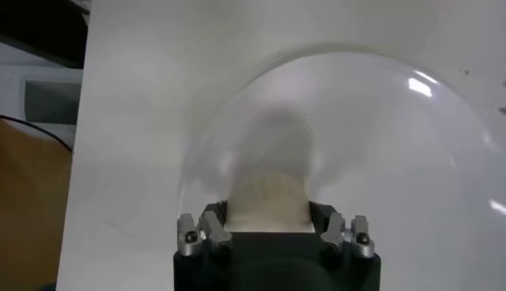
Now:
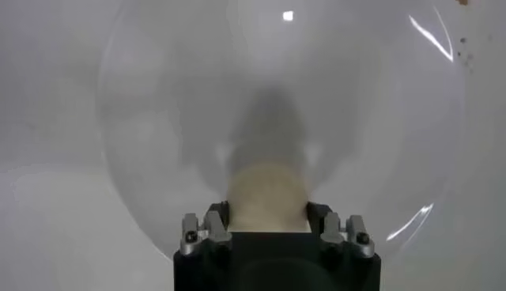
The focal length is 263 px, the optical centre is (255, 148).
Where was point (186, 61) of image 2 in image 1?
[254, 167]
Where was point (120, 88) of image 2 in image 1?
[197, 193]
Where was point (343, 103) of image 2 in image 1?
[398, 204]
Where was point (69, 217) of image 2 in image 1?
out of view
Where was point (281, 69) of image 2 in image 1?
[339, 174]
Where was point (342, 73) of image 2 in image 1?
[396, 176]
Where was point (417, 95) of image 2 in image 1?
[470, 197]
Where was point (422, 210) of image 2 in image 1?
out of view
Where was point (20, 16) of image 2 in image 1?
[118, 129]
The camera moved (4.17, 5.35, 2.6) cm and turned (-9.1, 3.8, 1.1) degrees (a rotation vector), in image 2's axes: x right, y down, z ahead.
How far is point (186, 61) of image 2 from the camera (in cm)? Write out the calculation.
In image 1: (254, 167)
Lens distortion: small
Without the rotation = (254, 167) rotated by (9.1, -3.8, -1.1) degrees = (236, 125)
Disparity in y = 125 - 61 = 64 px
Pixels from centre = 125 - 148 = -23 px
Depth = (focal length * move down - pixels from centre * move ahead) / disparity = (263 * 5.35 - (-23) * 2.6) / 64 = (1407.05 - (-59.8)) / 64 = 1466.85 / 64 = 22.9 cm
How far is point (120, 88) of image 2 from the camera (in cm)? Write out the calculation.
In image 1: (197, 193)
Lens distortion: small
Without the rotation = (197, 193) rotated by (9.1, -3.8, -1.1) degrees = (180, 152)
Disparity in y = 152 - 88 = 64 px
Pixels from centre = 152 - 148 = 4 px
Depth = (focal length * move down - pixels from centre * move ahead) / disparity = (263 * 5.35 - 4 * 2.6) / 64 = (1407.05 - 10.4) / 64 = 1396.65 / 64 = 21.8 cm
